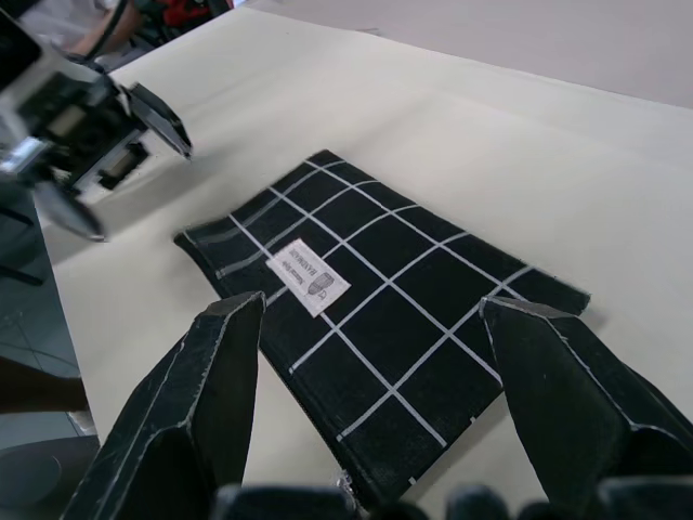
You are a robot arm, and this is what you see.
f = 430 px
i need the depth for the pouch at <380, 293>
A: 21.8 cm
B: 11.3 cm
A
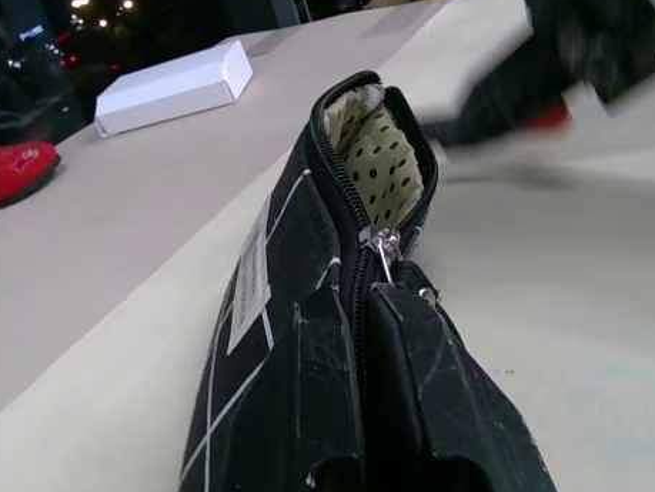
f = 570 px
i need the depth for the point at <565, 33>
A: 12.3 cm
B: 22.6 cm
B
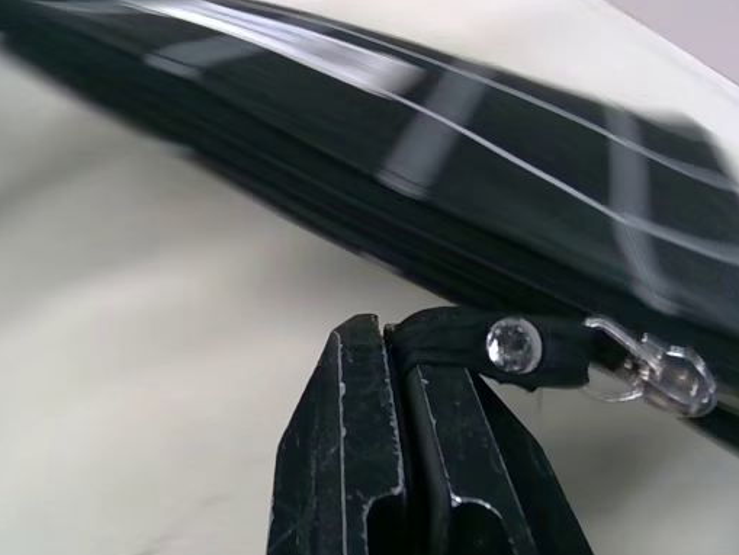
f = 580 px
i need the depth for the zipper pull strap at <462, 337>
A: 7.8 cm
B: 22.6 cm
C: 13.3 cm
A
